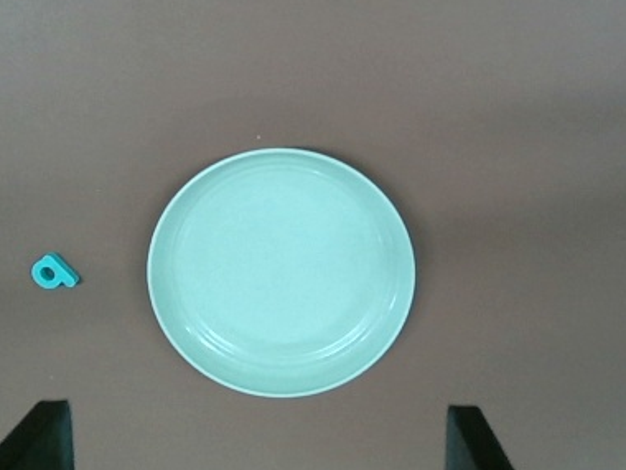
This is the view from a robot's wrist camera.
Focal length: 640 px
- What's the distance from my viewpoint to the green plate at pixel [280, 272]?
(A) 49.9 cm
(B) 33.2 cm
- A
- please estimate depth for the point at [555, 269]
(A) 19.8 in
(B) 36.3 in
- A
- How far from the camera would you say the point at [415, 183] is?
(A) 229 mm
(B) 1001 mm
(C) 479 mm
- C
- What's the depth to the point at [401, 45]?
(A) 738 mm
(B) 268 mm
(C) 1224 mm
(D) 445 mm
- D
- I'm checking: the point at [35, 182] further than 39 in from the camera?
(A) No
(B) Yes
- A
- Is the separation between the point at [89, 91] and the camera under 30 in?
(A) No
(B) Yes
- B
